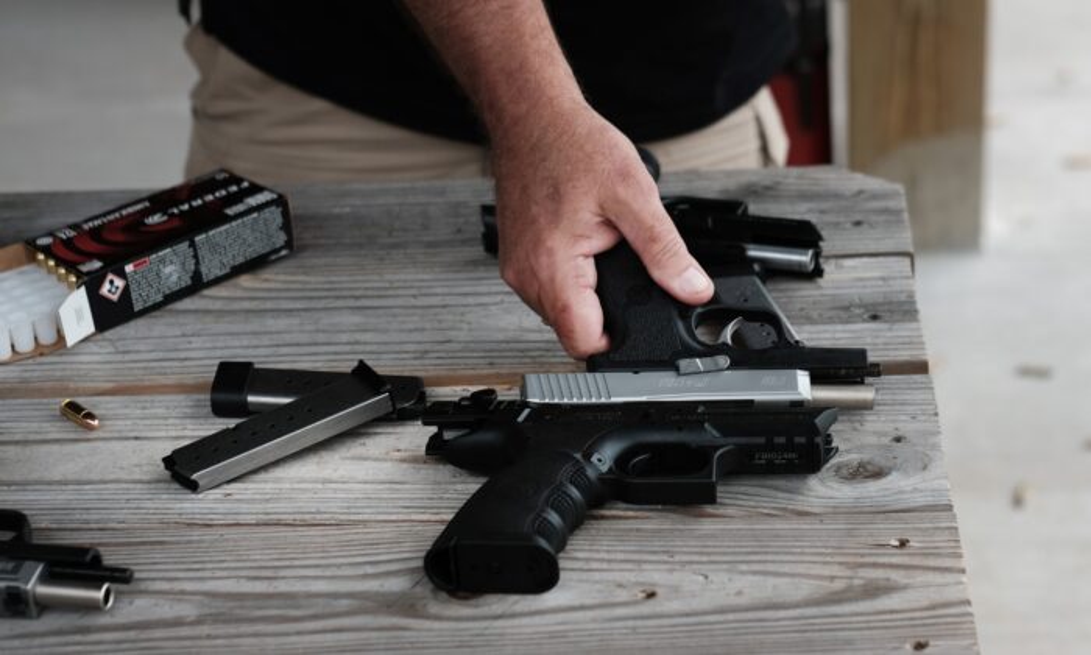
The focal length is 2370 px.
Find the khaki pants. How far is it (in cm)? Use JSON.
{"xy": [382, 148], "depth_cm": 155.2}
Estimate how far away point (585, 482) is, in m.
1.04
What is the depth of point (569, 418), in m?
1.09
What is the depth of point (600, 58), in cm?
150.7
